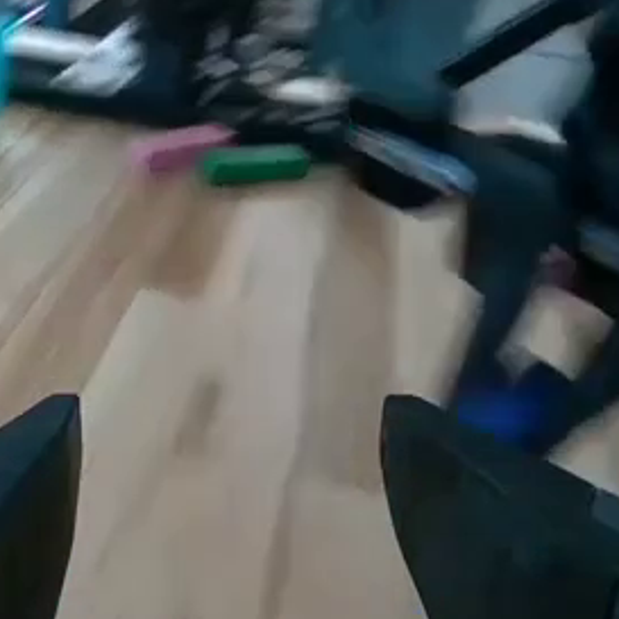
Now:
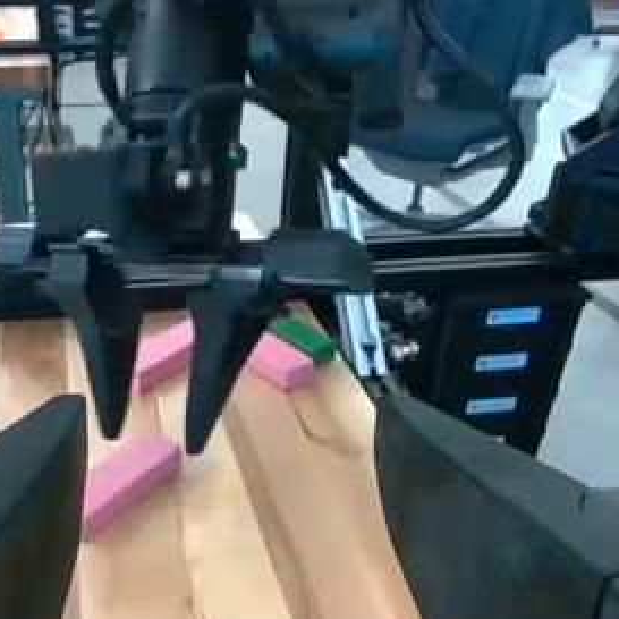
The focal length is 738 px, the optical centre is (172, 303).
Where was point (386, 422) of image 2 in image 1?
on the gripper
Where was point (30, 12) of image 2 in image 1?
out of view
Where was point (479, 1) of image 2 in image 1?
out of view
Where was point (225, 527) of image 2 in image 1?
hidden
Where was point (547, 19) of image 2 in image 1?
out of view
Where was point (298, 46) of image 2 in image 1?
moved
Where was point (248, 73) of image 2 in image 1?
moved
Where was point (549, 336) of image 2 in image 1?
out of view
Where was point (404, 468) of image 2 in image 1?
on the gripper
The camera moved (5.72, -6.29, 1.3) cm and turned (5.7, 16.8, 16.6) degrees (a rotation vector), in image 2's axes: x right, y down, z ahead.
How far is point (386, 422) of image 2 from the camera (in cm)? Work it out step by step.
Same point in image 1: it moves with the camera, so can't triangulate
Depth by eye ~ 10.2 cm
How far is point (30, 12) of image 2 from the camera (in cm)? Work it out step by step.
Same point in image 1: out of view, so can't triangulate
Depth by eye ~ 180.1 cm
